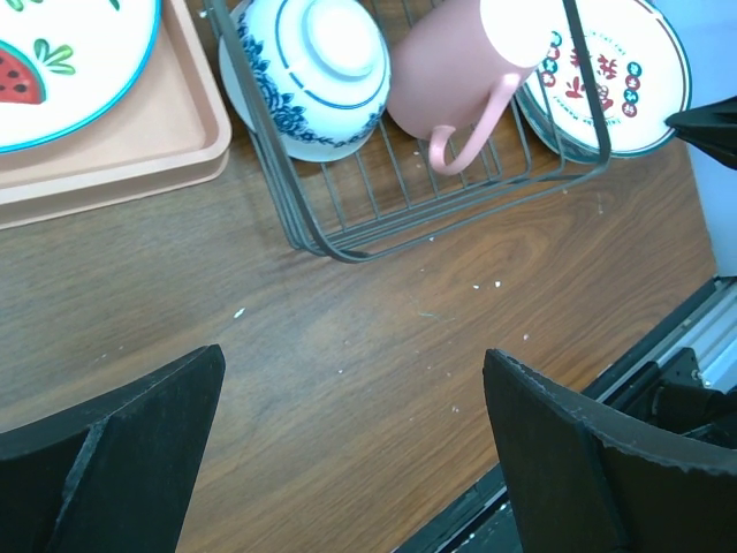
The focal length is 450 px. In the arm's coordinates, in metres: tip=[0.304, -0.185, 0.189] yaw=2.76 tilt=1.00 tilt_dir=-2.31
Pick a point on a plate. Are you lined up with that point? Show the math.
Plate: at (73, 54)
Spot straight below the gripper: (235, 331)
Offset right in the image ≈ -0.097 m
Offset up in the image ≈ 0.152 m
Image right, in the arm's axes = (cos(yaw), sin(yaw)) = (cos(2.76), sin(2.76)) = (-0.928, 0.372)
Image up, in the arm's axes = (-sin(yaw), cos(yaw)) = (-0.372, -0.928)
Move = offset right × image right + offset up × image up = -0.097 × (-0.928, 0.372) + 0.152 × (-0.372, -0.928) = (0.033, -0.177) m
New position = tip + move = (0.304, -0.185) + (0.033, -0.177) = (0.337, -0.362) m
Length of the move = √(0.033² + (-0.177)²) = 0.180 m
Lined up (within 0.02 m)? 0.180 ≥ 0.02, so no
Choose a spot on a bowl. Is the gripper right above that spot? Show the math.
Bowl: at (316, 52)
Spot straight below the gripper: (235, 331)
Offset right in the image ≈ 0.023 m
Offset up in the image ≈ 0.161 m
Image right, in the arm's axes = (cos(yaw), sin(yaw)) = (cos(2.76), sin(2.76)) = (-0.928, 0.372)
Image up, in the arm's axes = (-sin(yaw), cos(yaw)) = (-0.372, -0.928)
Move = offset right × image right + offset up × image up = 0.023 × (-0.928, 0.372) + 0.161 × (-0.372, -0.928) = (-0.081, -0.141) m
New position = tip + move = (0.304, -0.185) + (-0.081, -0.141) = (0.223, -0.326) m
Length of the move = √((-0.081)² + (-0.141)²) = 0.163 m
Lined up (within 0.02 m)? 0.163 ≥ 0.02, so no
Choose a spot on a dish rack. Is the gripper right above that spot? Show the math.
Dish rack: at (359, 207)
Spot straight below the gripper: (235, 331)
Offset right in the image ≈ 0.093 m
Offset up in the image ≈ 0.096 m
Image right, in the arm's axes = (cos(yaw), sin(yaw)) = (cos(2.76), sin(2.76)) = (-0.928, 0.372)
Image up, in the arm's axes = (-sin(yaw), cos(yaw)) = (-0.372, -0.928)
Move = offset right × image right + offset up × image up = 0.093 × (-0.928, 0.372) + 0.096 × (-0.372, -0.928) = (-0.122, -0.054) m
New position = tip + move = (0.304, -0.185) + (-0.122, -0.054) = (0.182, -0.239) m
Length of the move = √((-0.122)² + (-0.054)²) = 0.133 m
Lined up (within 0.02 m)? 0.133 ≥ 0.02, so no
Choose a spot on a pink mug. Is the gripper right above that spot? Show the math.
Pink mug: at (462, 63)
Spot straight below the gripper: (235, 331)
Offset right in the image ≈ 0.111 m
Offset up in the image ≈ 0.167 m
Image right, in the arm's axes = (cos(yaw), sin(yaw)) = (cos(2.76), sin(2.76)) = (-0.928, 0.372)
Image up, in the arm's axes = (-sin(yaw), cos(yaw)) = (-0.372, -0.928)
Move = offset right × image right + offset up × image up = 0.111 × (-0.928, 0.372) + 0.167 × (-0.372, -0.928) = (-0.165, -0.114) m
New position = tip + move = (0.304, -0.185) + (-0.165, -0.114) = (0.139, -0.299) m
Length of the move = √((-0.165)² + (-0.114)²) = 0.201 m
Lined up (within 0.02 m)? 0.201 ≥ 0.02, so no
